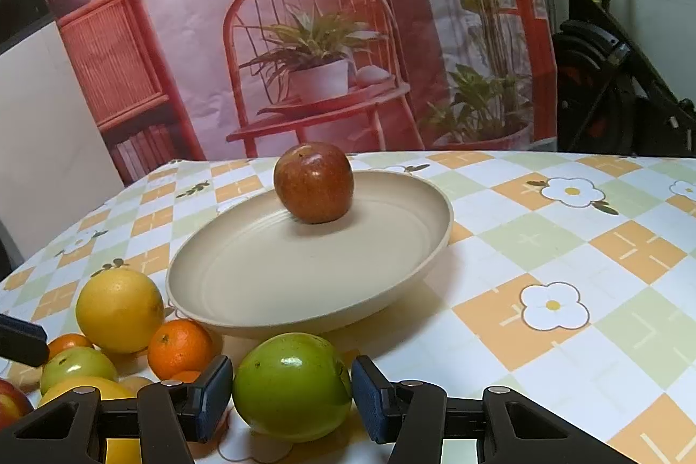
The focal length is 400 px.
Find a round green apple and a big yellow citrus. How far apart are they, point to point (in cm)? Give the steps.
Round green apple: pixel (291, 385), depth ≈ 12.5 cm
Big yellow citrus: pixel (119, 311), depth ≈ 22.6 cm
Difference in the image plane ≈ 10.5 cm
Depth difference = 22.6 - 12.5 = 10.1 cm
Distance = sqrt(difference in the image plane^2 + depth difference^2) = sqrt(10.5^2 + 10.1^2) = 14.6 cm
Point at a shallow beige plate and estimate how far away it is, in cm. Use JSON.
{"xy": [225, 272], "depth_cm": 29.8}
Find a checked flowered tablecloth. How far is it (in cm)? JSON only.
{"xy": [578, 261], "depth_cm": 19.8}
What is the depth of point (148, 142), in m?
0.856
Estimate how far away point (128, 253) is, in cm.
40.3
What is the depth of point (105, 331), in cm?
22.5
